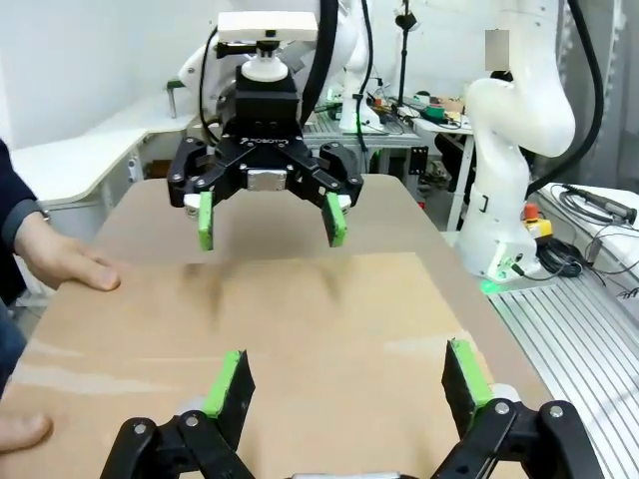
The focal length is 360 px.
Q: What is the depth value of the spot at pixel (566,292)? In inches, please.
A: 26.9
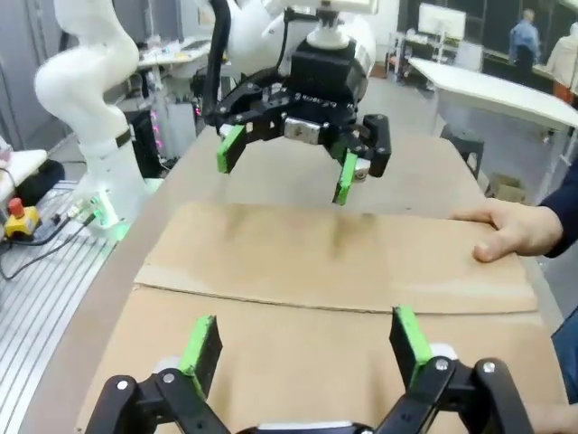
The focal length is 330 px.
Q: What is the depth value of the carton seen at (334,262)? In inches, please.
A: 10.4
